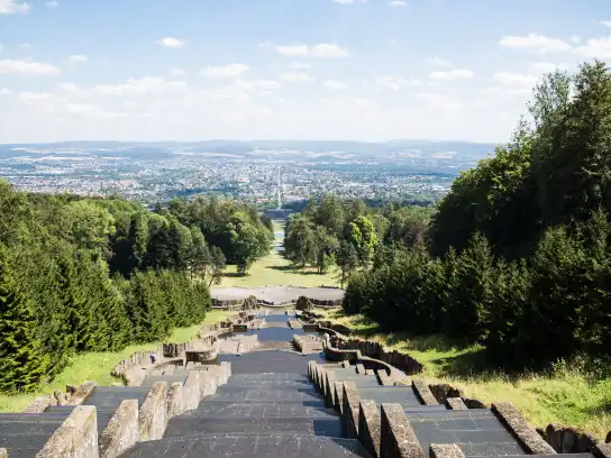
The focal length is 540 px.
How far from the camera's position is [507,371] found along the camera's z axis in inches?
766

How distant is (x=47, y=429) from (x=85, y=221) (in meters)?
63.1

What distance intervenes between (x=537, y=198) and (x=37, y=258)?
35.0 meters

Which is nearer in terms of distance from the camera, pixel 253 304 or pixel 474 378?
pixel 474 378

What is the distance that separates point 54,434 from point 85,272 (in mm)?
29936

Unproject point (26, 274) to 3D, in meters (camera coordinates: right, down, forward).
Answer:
(-12.91, 2.11, 24.87)

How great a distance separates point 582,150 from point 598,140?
102 centimetres

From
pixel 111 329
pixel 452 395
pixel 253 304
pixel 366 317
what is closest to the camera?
pixel 452 395

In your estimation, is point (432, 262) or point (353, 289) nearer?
point (432, 262)

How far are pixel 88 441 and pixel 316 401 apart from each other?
9.03 metres

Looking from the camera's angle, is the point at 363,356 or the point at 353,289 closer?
the point at 363,356

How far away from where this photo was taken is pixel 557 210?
34.9m

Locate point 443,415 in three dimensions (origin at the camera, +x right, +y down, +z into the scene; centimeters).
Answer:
(197, 268, 778)

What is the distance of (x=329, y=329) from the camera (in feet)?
144

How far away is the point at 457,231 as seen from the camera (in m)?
50.4

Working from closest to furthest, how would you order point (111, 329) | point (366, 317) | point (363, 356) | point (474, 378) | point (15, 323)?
1. point (474, 378)
2. point (15, 323)
3. point (363, 356)
4. point (111, 329)
5. point (366, 317)

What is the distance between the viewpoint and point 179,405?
10855 mm

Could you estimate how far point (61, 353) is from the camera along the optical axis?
1019 inches

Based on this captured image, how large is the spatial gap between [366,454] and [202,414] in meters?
4.95

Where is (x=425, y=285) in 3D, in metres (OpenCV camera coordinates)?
(7.13, 3.39, 32.32)

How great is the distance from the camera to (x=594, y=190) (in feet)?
108

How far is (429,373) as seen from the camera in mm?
20486

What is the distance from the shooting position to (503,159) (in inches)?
1879
